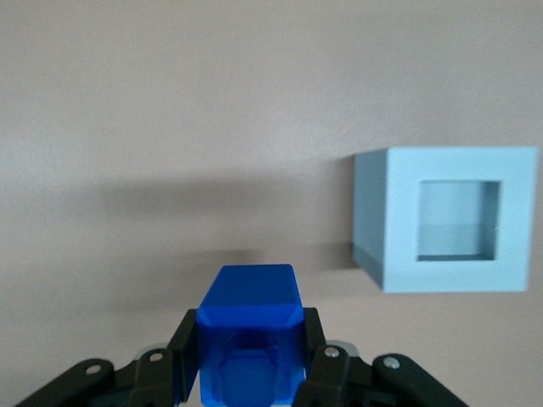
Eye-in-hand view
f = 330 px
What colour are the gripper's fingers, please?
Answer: Black
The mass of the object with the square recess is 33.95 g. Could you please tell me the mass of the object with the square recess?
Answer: The object with the square recess has a mass of 33.95 g.
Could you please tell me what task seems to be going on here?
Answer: Moving a blue block with a gripper
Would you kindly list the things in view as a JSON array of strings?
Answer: ["bright blue block", "light blue cube with a square recess", "gripper fingers", "pale surface"]
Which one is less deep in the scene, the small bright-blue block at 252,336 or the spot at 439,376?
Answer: small bright-blue block at 252,336
